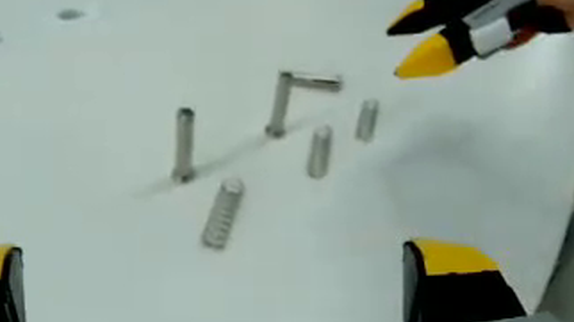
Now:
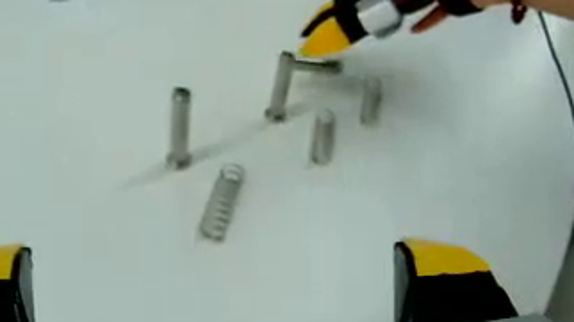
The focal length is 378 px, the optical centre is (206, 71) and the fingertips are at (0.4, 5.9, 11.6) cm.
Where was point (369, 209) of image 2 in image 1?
[368, 219]
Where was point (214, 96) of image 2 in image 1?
[216, 114]
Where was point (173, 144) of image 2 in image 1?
[178, 161]
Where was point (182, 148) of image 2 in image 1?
[186, 164]
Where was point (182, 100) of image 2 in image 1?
[187, 119]
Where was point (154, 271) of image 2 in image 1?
[159, 277]
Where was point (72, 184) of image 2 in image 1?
[81, 196]
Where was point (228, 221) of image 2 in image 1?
[229, 231]
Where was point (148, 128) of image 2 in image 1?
[154, 144]
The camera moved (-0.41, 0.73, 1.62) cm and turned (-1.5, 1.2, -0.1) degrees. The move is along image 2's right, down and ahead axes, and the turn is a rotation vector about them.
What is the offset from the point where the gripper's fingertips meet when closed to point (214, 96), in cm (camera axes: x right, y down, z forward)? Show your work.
Match in image 1: (216, 114)
Lens distortion: small
With the camera's turn undone = (216, 114) rotated by (1.5, -1.2, 0.1) degrees = (208, 104)
Disparity in y = 104 - 96 = 8 px, too small to triangulate
Estimated depth ~ 32.3 cm
Right of the camera = (x - centre x) * depth / focal length = (214 - 206) * 32.3 / 378 = 0.7 cm
Down from the camera = (y - centre y) * depth / focal length = (96 - 71) * 32.3 / 378 = 2.1 cm
From the fingertips = (right, down, depth) - fingertips = (0.7, 2.1, 32.3) - (0.4, 5.9, 11.6) = (0.3, -3.8, 20.7) cm
Between the fingers? no
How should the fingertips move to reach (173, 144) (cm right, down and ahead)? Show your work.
Match in image 1: (178, 161)
Lens distortion: small
With the camera's turn undone = (178, 161) rotated by (1.5, -1.2, 0.1) degrees = (170, 151)
Disparity in y = 151 - 144 = 7 px, too small to triangulate
Estimated depth ~ 23.9 cm
Right of the camera = (x - centre x) * depth / focal length = (173 - 206) * 23.9 / 378 = -2.1 cm
Down from the camera = (y - centre y) * depth / focal length = (144 - 71) * 23.9 / 378 = 4.6 cm
From the fingertips = (right, down, depth) - fingertips = (-2.1, 4.6, 23.9) - (0.4, 5.9, 11.6) = (-2.5, -1.3, 12.3) cm
Between the fingers? no
